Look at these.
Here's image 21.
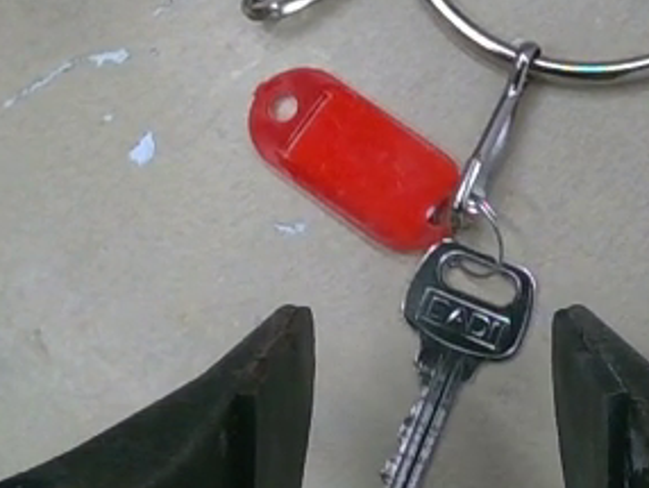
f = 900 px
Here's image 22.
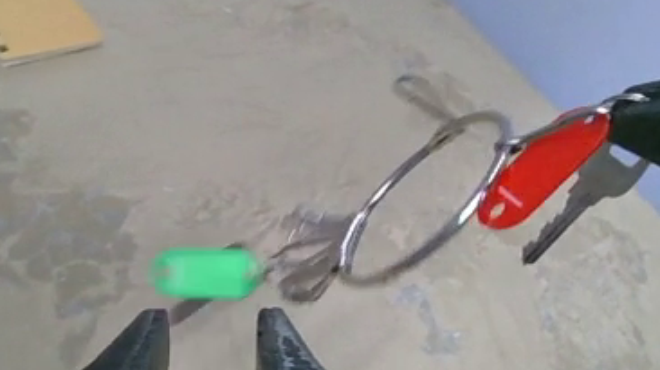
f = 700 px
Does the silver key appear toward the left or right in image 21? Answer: Right
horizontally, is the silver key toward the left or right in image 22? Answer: Right
